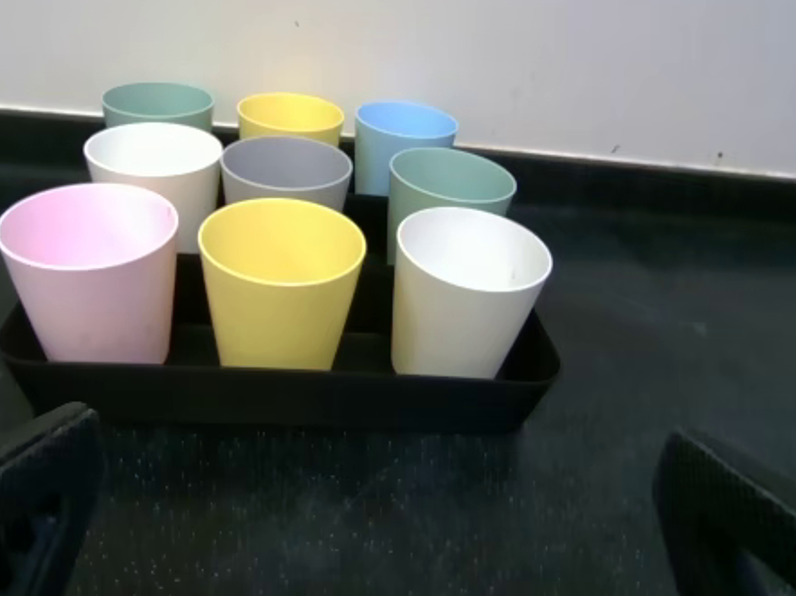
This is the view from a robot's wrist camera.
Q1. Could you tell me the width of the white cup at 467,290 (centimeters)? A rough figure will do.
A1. 6 cm

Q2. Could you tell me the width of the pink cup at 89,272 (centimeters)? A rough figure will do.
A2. 7 cm

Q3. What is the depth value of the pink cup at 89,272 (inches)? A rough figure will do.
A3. 9 in

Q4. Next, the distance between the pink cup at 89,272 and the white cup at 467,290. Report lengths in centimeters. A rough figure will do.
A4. 15 cm

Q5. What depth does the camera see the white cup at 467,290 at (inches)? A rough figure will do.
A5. 10 in

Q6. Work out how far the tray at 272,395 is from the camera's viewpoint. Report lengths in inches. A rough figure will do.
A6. 10 in

